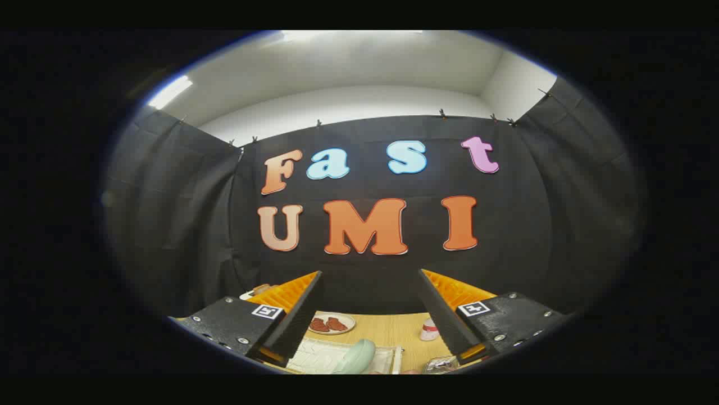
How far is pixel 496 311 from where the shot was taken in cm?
5.8

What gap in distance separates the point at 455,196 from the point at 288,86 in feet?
5.817

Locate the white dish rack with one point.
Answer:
(314, 355)

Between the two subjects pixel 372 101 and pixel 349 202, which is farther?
pixel 372 101

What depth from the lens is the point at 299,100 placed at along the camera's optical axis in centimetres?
133.9

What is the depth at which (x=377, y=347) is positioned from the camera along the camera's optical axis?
448 mm

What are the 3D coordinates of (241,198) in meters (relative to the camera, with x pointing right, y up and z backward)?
(-0.697, 0.072, -0.880)

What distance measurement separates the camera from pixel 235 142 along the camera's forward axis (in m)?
1.300

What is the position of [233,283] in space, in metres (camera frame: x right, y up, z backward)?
(-0.734, -0.470, -0.759)

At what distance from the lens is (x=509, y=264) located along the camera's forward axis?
0.563 metres

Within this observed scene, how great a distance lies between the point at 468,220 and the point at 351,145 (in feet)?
2.098

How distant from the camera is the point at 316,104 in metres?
1.313

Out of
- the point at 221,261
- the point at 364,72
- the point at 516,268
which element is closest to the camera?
the point at 516,268

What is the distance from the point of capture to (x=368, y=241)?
70.5 cm

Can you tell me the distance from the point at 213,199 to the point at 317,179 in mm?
634

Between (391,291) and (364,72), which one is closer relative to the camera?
(391,291)

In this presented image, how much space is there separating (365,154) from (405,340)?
2.913 feet

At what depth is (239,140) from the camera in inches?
51.10
